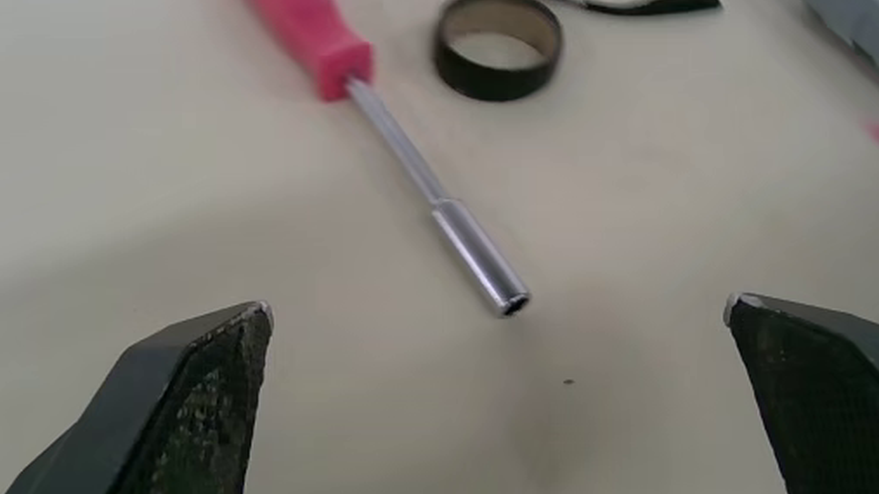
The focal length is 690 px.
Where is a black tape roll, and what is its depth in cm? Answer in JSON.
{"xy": [486, 11], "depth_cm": 22.1}
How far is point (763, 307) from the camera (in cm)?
9.2
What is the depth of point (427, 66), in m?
0.215
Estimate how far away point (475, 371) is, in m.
0.146
